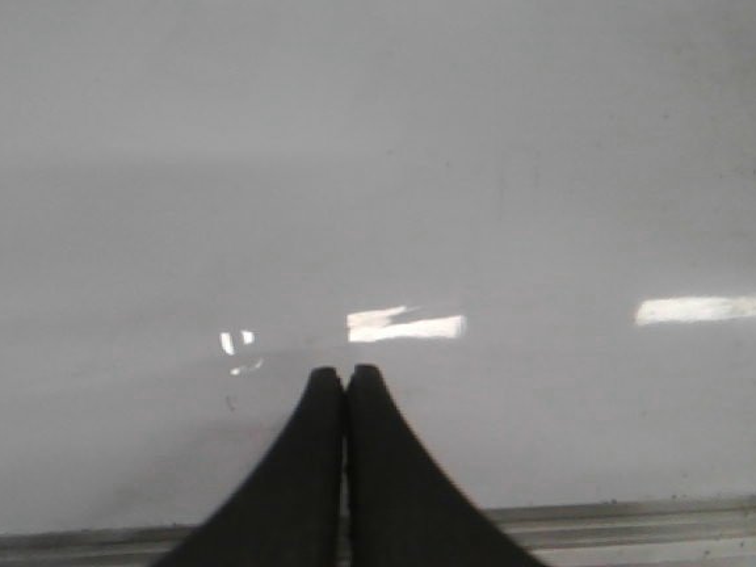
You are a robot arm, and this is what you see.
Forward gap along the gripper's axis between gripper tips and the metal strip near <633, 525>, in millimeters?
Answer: 16 millimeters
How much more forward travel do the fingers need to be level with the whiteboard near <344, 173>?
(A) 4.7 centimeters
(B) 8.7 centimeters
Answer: A
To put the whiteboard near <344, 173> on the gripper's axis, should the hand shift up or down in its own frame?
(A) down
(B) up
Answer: B
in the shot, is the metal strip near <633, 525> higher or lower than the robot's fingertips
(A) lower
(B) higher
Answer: A
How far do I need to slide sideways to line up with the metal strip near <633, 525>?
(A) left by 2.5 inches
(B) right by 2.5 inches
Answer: B
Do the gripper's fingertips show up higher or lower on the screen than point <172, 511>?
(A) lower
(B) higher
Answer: B
